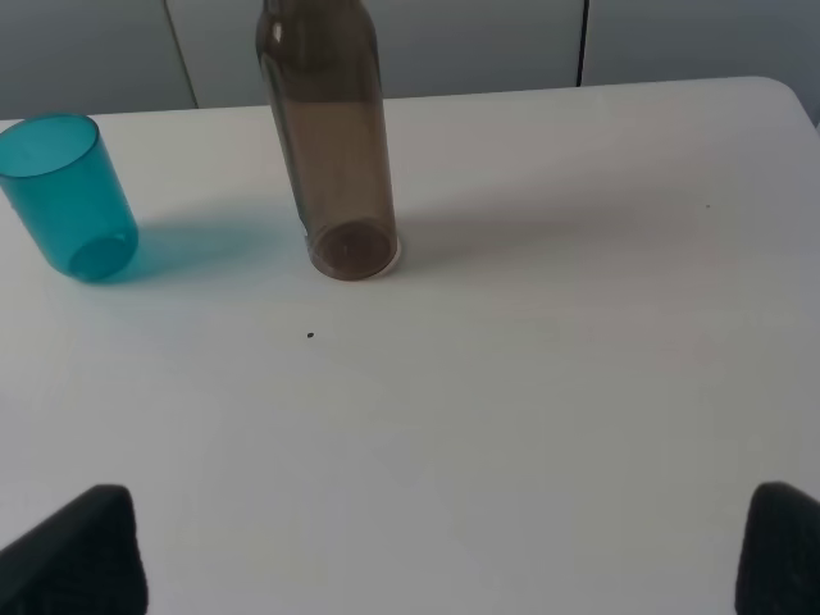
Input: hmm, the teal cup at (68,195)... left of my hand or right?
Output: Left
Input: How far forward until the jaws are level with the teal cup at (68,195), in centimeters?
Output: Approx. 39.0 cm
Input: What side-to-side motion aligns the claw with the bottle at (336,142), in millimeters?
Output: 36 mm to the left
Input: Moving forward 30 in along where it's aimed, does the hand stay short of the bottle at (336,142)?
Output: No
